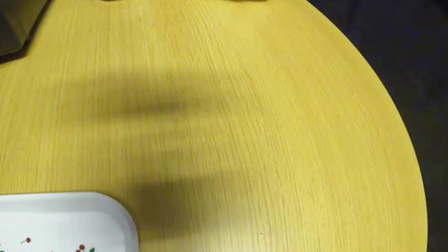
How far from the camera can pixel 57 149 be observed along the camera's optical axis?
6.23 inches

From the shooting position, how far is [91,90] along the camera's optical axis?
192 mm

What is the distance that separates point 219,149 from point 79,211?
0.11m

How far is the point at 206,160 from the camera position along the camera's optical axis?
178mm

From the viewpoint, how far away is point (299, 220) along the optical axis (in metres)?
0.17

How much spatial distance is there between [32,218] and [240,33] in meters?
0.29

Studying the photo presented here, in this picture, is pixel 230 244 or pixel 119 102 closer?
pixel 230 244

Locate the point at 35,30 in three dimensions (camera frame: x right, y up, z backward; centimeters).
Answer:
(-20.2, 14.8, -21.0)

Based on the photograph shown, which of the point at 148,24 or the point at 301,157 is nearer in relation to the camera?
the point at 301,157

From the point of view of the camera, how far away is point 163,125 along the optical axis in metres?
0.19

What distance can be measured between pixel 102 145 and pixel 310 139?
17.3cm

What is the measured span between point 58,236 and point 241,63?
0.766 feet

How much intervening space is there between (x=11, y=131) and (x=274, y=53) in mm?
278

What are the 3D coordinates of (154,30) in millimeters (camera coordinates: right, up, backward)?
(-65, 122, -243)

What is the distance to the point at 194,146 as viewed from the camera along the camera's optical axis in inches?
7.16

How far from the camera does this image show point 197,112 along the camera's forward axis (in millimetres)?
198

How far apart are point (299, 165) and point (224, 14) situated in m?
0.22

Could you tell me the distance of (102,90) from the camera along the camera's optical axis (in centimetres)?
19.4

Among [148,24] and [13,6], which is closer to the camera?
[13,6]

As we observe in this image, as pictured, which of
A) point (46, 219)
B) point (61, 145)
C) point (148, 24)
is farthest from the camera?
point (148, 24)

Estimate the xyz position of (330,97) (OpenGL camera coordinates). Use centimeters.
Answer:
(11.8, 4.0, -24.7)

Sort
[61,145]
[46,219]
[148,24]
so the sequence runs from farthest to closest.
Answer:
[148,24]
[61,145]
[46,219]

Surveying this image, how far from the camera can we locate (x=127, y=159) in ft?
0.54
